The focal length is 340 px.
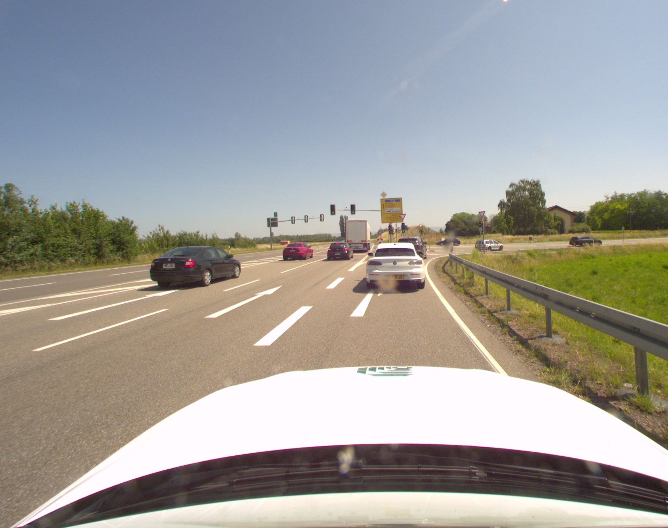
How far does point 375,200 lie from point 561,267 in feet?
70.1

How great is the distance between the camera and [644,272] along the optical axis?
2231cm

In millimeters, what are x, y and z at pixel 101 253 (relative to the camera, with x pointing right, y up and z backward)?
(-16820, 882, -27649)

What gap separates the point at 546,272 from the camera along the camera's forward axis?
25.5m

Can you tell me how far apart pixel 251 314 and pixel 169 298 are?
411cm

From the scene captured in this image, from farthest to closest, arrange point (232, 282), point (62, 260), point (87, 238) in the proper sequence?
point (87, 238) → point (62, 260) → point (232, 282)

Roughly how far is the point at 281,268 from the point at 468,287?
1223 centimetres

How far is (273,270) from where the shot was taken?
19.3 m

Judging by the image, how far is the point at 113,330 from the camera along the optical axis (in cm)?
687

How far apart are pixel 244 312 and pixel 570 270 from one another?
27.6 meters

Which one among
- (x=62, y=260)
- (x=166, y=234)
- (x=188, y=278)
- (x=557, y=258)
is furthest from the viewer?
(x=166, y=234)

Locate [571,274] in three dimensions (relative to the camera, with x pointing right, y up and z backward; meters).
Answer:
(18.23, -0.82, -23.76)

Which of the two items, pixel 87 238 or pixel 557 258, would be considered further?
pixel 557 258

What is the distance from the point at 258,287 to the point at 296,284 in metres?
1.27

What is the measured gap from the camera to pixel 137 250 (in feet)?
105

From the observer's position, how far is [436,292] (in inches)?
370

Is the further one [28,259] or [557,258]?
[557,258]

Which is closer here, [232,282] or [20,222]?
[232,282]

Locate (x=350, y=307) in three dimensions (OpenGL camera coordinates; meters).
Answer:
(0.43, -0.95, -7.72)

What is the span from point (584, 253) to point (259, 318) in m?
38.5

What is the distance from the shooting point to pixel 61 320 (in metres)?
8.08

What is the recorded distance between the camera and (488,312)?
6.70 m

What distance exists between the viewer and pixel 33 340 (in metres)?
6.47
